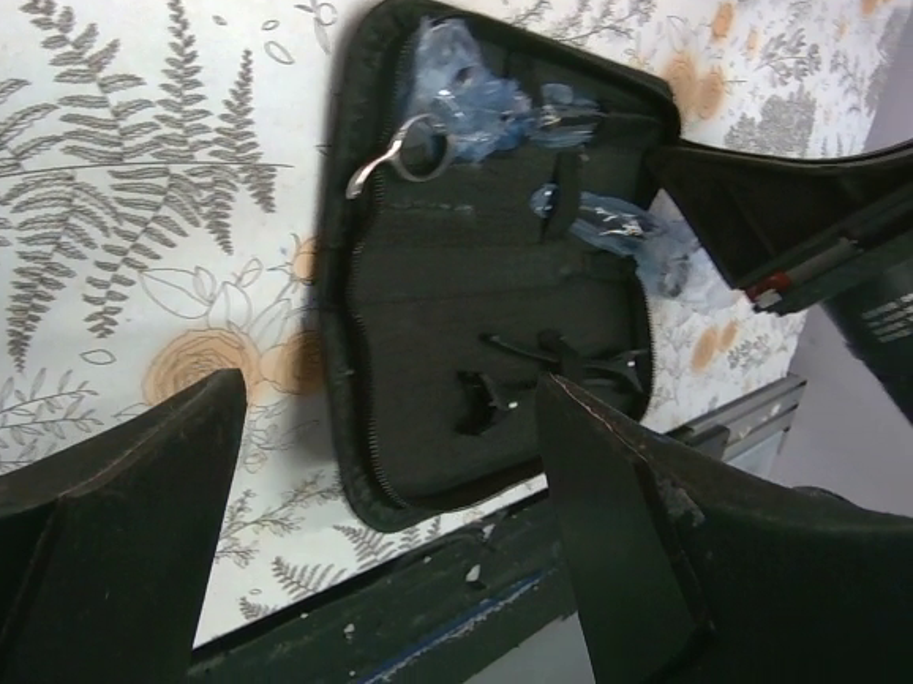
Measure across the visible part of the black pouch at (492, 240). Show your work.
Real size ≈ 18.6 cm
Opposite edges: (464, 505), (515, 29)
Apparent size = √((515 − 464)² + (505 − 29)²) = 479 px
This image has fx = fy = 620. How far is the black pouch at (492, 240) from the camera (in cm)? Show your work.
Depth = focal length × real size ÷ apparent size = 620 × 18.6 ÷ 479 = 24.1 cm
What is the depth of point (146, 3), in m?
0.160
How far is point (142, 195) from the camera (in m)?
0.175
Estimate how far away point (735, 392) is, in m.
0.558
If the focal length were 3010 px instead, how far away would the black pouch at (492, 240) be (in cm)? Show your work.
Depth = focal length × real size ÷ apparent size = 3010 × 18.6 ÷ 479 = 116.9 cm
